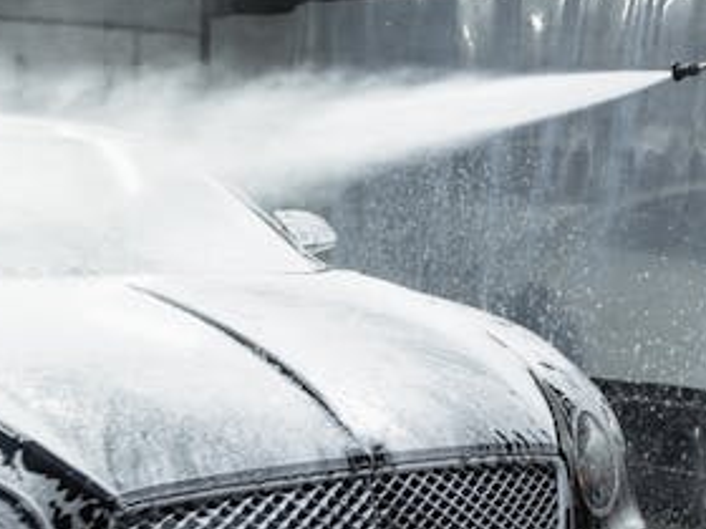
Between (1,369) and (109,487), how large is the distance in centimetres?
43

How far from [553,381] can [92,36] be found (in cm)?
828

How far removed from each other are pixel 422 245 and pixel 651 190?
1647 mm

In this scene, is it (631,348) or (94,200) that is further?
(631,348)

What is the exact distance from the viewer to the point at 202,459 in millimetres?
2995

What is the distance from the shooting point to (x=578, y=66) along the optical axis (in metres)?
7.07

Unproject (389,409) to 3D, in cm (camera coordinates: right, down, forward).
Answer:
(8, 31, 324)

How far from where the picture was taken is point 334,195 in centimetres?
858

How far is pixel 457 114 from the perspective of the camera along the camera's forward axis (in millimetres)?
7808

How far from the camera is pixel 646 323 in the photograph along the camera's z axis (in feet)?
21.4

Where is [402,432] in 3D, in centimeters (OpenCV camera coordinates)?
(11, 36, 319)

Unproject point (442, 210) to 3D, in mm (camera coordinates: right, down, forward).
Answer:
(465, -281, 7725)

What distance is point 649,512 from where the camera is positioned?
6409mm

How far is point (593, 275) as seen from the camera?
22.4ft

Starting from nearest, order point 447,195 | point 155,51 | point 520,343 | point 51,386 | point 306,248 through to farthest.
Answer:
point 51,386 → point 520,343 → point 306,248 → point 447,195 → point 155,51

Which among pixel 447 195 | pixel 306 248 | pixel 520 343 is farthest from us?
pixel 447 195

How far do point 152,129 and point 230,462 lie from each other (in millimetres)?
8522

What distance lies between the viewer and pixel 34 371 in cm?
319

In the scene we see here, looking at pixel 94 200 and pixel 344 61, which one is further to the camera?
pixel 344 61

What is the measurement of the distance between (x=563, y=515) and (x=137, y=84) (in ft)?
28.4

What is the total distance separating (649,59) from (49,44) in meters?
5.78

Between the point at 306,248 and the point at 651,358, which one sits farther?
the point at 651,358

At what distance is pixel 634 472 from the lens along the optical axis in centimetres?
652
